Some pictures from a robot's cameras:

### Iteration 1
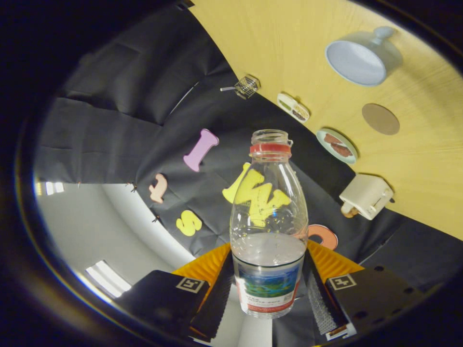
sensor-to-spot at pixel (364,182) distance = 44.7 cm
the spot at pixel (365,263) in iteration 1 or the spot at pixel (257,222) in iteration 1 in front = the spot at pixel (257,222) in iteration 1

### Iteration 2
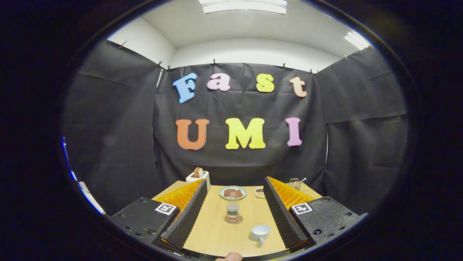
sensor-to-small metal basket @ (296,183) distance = 72.6 cm
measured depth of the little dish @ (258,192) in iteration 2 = 74.2 cm
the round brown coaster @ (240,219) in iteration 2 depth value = 45.3 cm
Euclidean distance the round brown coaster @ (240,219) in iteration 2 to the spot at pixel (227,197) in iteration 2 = 24.5 cm
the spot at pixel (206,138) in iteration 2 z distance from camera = 99.9 cm
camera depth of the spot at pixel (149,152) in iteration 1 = 124.8 cm
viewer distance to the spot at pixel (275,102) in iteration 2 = 106.1 cm
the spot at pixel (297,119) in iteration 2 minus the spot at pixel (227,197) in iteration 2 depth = 35.1 cm
